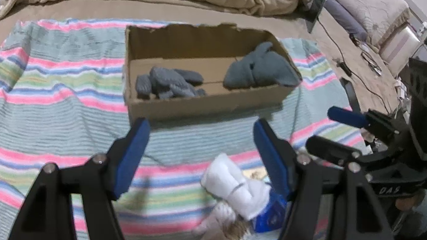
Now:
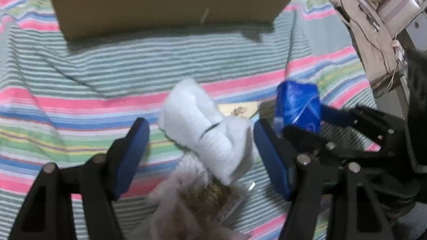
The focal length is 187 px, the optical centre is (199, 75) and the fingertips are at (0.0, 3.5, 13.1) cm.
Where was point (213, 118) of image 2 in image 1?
[240, 180]
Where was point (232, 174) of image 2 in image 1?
[252, 213]
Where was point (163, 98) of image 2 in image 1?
[205, 166]
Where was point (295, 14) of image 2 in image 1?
[300, 91]
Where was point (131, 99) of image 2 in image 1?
[183, 167]
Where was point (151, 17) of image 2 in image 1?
[198, 112]
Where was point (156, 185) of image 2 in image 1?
[201, 222]
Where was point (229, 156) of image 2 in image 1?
[250, 202]
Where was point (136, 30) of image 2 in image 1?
[185, 118]
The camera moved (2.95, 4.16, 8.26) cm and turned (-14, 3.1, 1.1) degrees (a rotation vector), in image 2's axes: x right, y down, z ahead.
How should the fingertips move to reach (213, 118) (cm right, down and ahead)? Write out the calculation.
Match in image 1: (240, 180)
Lens distortion: too large to triangulate
Depth by eye ≈ 13.9 cm
Right of the camera = (x - centre x) × depth / focal length = (213 - 199) × 13.9 / 187 = 1.0 cm
Down from the camera = (y - centre y) × depth / focal length = (118 - 75) × 13.9 / 187 = 3.2 cm
Offset = (right, down, depth) - fingertips = (1.0, 3.2, 13.9) - (0.0, 3.5, 13.1) = (1.0, -0.3, 0.8) cm
Is that point where the fingertips would close? maybe
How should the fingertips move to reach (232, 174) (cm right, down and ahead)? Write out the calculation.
Match in image 1: (252, 213)
Lens distortion: too large to triangulate
Depth by eye ≈ 12.1 cm
Right of the camera ≈ 2.4 cm
Down from the camera ≈ 7.2 cm
Offset = (right, down, depth) - fingertips = (2.4, 7.2, 12.1) - (0.0, 3.5, 13.1) = (2.4, 3.7, -1.0) cm
Is that point where the fingertips would close? no
